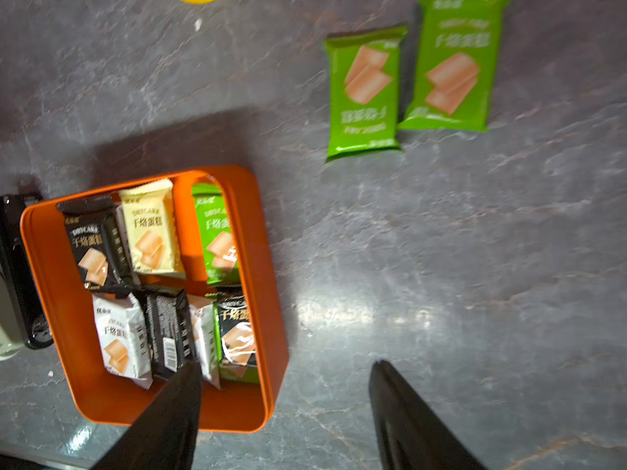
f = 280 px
Query: In this picture, how far from the camera is the storage box located at <109, 399> (cm)? No need to be exact.
Result: 26 cm.
Query: Homework: in the wrist camera image, how far above or below the gripper axis is the storage box located at <109, 399> (cm)? No need to be exact.
Result: 17 cm down.
Query: How far away from the viewer does the green packet located at <363, 56> sit (cm)? No need to be exact.
Result: 18 cm.
Query: how far left right up down to get on the green packet located at <363, 56>
Measure in cm. No need to be exact.
Result: 5 cm to the right / 10 cm up.
Query: Can you see if the storage box located at <109, 399> is left of the fingertips? Answer yes or no.
Result: Yes.
